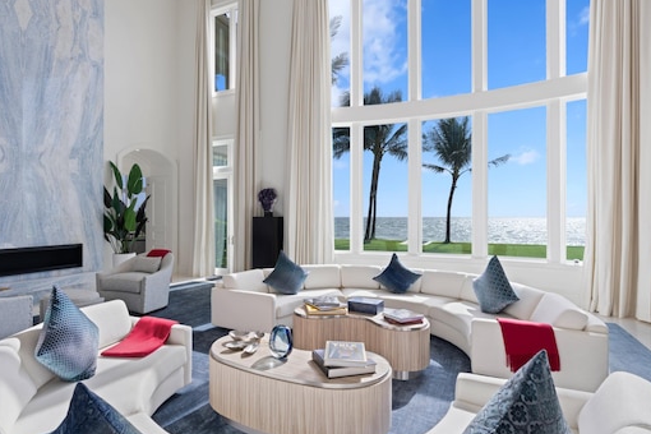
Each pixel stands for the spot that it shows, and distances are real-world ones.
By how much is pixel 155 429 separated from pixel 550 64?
6.41 m

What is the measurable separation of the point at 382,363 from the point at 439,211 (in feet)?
15.2

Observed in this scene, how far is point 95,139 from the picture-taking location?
247 inches

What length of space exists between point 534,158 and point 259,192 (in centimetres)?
443

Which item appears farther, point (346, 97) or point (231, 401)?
point (346, 97)

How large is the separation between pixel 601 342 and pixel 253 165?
232 inches

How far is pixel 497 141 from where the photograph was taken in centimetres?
642

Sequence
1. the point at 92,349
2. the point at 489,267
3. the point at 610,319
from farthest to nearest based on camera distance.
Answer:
the point at 610,319, the point at 489,267, the point at 92,349

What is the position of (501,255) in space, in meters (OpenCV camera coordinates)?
(2.62, 0.58, 6.44)

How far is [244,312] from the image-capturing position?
414 centimetres

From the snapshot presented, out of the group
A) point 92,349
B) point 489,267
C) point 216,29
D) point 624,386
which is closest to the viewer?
point 624,386

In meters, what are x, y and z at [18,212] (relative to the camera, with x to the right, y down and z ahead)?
(-4.18, -0.06, 5.27)

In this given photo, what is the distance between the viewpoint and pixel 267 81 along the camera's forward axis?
24.6 feet

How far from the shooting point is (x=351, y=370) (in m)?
2.33

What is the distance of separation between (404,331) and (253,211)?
478 centimetres

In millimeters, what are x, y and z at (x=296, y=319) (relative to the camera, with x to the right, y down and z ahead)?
(-265, 914, 3683)

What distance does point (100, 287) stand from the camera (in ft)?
17.3

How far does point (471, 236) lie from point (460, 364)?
3.36m

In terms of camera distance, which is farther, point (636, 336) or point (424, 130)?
point (424, 130)

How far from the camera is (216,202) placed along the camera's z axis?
828 cm

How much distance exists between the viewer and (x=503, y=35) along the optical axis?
20.9ft

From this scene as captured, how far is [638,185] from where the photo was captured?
5.15 meters

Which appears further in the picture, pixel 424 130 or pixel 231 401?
pixel 424 130
